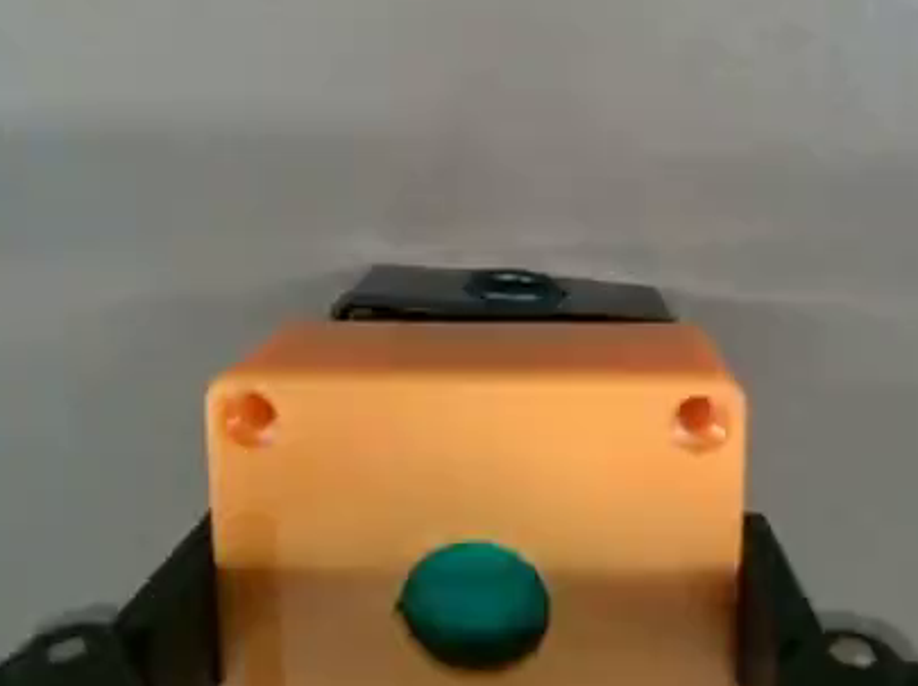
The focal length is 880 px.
| the green button near <472, 605> range from camera | 12.6 centimetres |
| range the green button near <472, 605> to the orange box near <357, 485> | 2.4 centimetres |
| width across the green button near <472, 605> | 2.2 centimetres |
